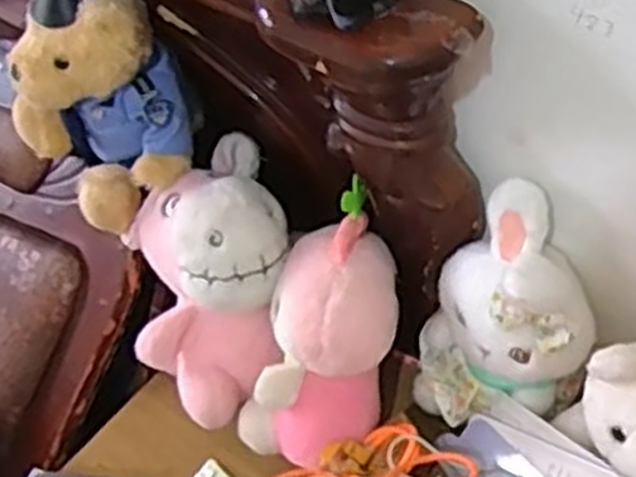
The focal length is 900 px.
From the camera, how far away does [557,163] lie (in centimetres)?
66.9

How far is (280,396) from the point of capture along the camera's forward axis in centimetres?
77.4

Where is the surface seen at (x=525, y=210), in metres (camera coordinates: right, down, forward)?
(0.158, -0.021, 0.667)

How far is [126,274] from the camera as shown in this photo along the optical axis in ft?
2.883

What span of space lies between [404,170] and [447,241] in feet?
0.259

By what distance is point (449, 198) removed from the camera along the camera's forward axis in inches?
27.11

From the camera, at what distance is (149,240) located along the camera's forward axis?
2.699 ft

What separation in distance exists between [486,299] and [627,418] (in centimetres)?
13.3

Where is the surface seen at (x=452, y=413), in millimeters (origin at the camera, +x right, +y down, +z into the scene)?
(119, 150, 787)

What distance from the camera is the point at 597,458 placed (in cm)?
66.8

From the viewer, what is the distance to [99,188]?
814 millimetres

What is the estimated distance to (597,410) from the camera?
2.163ft

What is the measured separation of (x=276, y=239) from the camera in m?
0.763

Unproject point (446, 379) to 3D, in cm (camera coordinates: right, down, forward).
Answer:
(11.6, 12.3, 80.1)
